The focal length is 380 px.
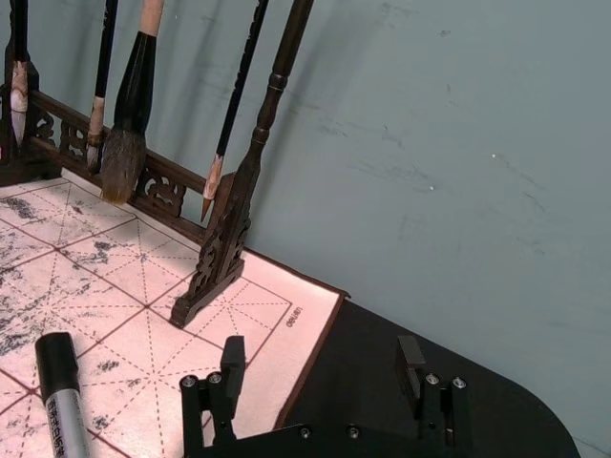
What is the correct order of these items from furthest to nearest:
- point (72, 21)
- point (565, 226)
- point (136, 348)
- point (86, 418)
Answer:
point (72, 21), point (565, 226), point (136, 348), point (86, 418)

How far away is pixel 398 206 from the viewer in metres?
0.396

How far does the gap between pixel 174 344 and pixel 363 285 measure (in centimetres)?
22.3

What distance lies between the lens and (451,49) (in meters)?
0.339

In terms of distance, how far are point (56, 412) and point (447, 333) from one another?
37.2 centimetres

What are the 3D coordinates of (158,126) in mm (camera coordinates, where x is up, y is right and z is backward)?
(122, -173, -445)

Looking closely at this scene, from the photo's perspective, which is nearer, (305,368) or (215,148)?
(305,368)

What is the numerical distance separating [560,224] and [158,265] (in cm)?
39.3

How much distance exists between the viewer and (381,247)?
416 millimetres

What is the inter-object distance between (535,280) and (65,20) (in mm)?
596

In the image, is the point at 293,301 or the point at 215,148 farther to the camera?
the point at 215,148

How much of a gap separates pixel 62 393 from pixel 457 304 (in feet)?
1.202

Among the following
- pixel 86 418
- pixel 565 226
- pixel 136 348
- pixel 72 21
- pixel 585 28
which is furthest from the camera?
pixel 72 21

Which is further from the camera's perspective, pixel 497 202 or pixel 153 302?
pixel 497 202

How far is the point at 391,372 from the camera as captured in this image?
347mm

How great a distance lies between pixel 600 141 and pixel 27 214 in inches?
21.22

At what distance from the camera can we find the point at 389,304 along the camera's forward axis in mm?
434

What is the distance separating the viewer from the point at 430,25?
33.8cm

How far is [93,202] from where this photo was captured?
423 mm

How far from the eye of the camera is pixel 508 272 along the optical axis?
386 mm

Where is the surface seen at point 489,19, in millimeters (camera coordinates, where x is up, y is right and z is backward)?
(183, 162, -324)

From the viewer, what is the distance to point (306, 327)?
0.364m

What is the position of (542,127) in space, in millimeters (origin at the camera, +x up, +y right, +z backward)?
(92, 217, -337)
